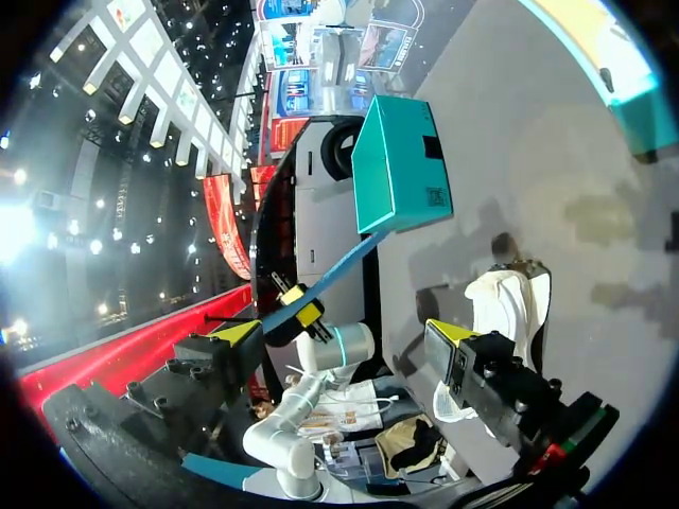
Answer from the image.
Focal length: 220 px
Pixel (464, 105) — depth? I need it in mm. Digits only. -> 334
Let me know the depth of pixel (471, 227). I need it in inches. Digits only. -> 15.2
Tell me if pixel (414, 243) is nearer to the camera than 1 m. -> Yes
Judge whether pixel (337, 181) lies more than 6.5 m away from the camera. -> No
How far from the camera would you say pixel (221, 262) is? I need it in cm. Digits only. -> 610.1
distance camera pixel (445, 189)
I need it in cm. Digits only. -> 44.4
